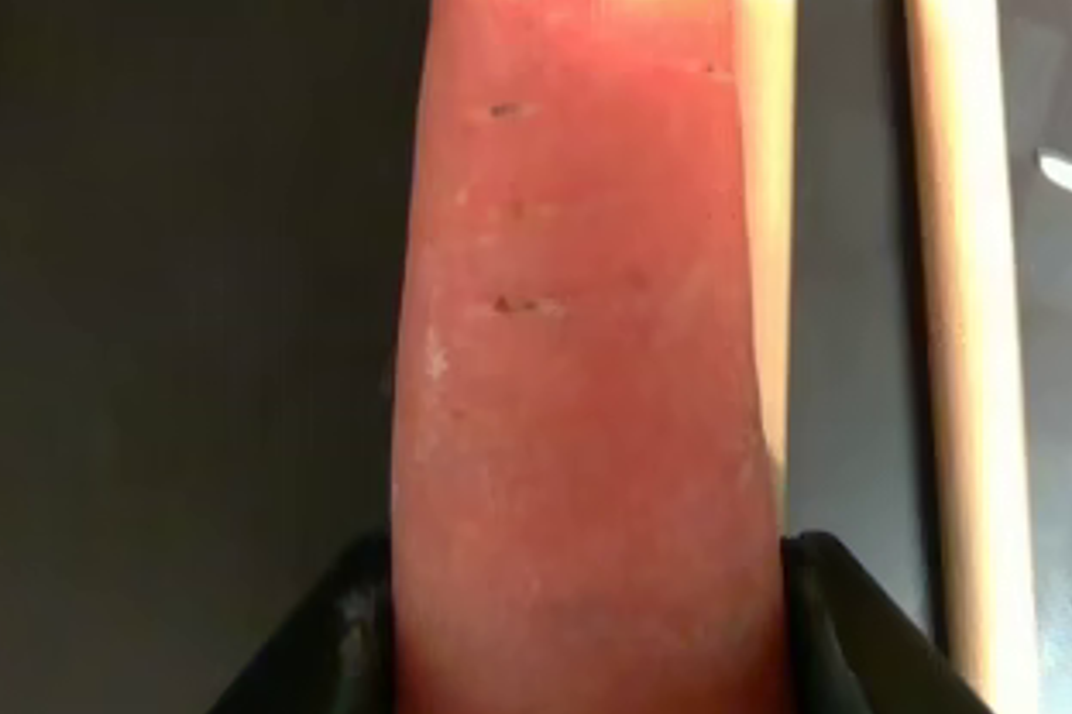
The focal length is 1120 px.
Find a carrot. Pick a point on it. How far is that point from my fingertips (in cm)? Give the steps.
Where the fingertips would meet: pixel (595, 591), depth ≈ 9.5 cm
Carrot: pixel (585, 554), depth ≈ 7.1 cm
Forward = object depth − fingertip depth = 7.1 − 9.5 = -2.4 cm
Right of the fingertips ≈ 0.0 cm
Down from the fingertips ≈ -1.1 cm
Distance = √(forward² + right² + down²) = √((-2.4)² + 0.0² + (-1.1)²) = 2.6 cm
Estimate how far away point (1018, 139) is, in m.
0.103
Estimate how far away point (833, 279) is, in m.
0.103
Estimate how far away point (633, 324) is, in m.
0.074
